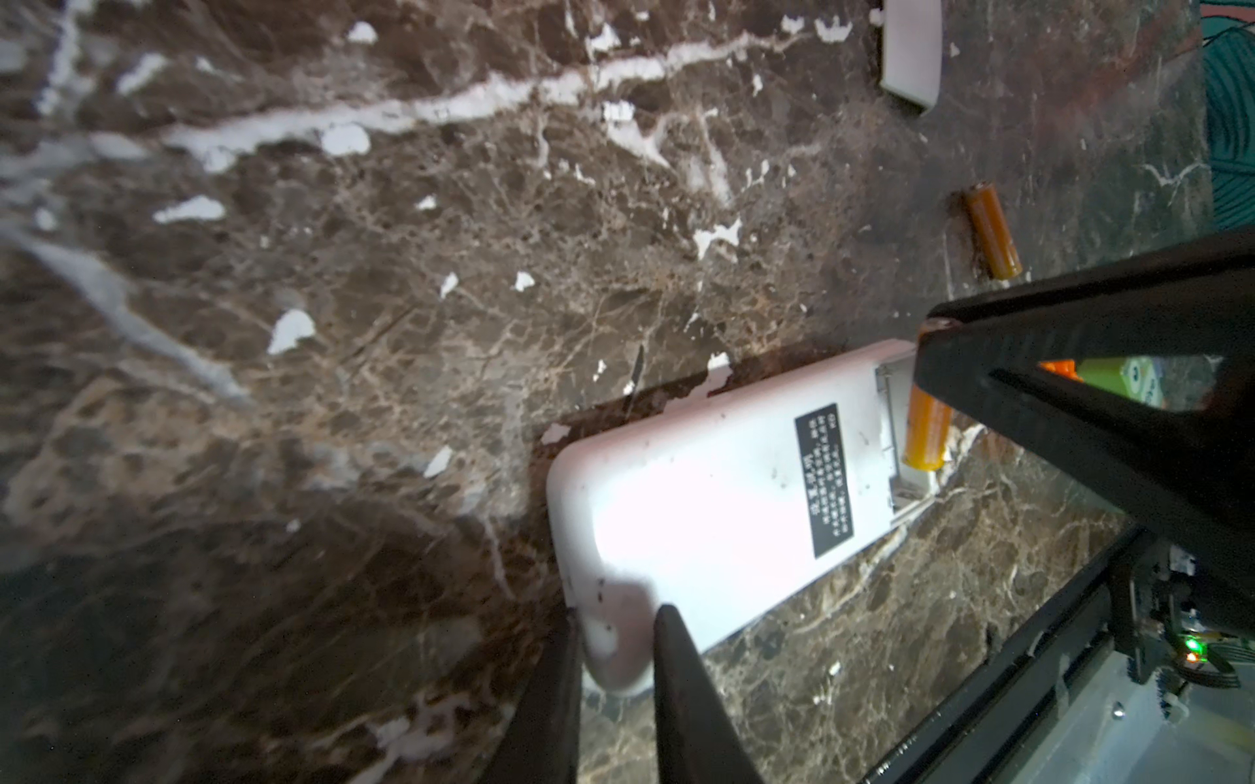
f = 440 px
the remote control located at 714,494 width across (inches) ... 2.1
